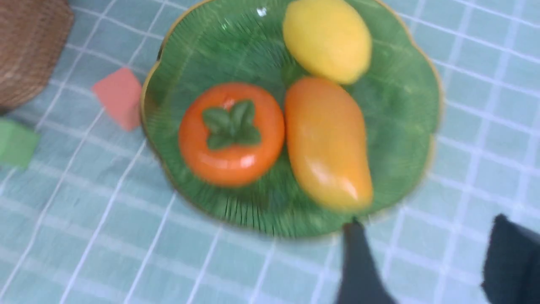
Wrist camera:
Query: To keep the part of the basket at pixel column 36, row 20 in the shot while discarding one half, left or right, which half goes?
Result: right
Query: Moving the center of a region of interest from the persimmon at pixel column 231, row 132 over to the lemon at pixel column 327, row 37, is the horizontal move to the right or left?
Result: right
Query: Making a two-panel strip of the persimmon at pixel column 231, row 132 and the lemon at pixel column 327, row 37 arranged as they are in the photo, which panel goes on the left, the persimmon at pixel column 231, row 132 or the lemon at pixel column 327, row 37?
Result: the persimmon
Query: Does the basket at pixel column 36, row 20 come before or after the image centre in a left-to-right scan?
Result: before
